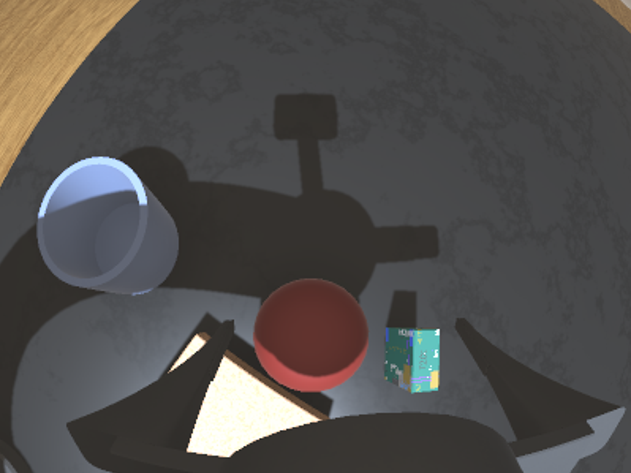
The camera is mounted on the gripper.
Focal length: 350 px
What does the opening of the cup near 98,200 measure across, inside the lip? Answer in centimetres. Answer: 6.6
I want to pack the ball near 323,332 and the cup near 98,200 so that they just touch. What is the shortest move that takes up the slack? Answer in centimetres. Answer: 6.9
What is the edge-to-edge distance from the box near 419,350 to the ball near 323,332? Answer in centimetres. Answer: 2.4
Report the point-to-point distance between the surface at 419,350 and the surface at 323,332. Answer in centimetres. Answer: 6.4
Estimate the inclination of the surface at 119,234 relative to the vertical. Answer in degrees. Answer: 90
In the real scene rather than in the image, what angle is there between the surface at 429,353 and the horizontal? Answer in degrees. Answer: 0
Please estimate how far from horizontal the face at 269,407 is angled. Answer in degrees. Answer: 0
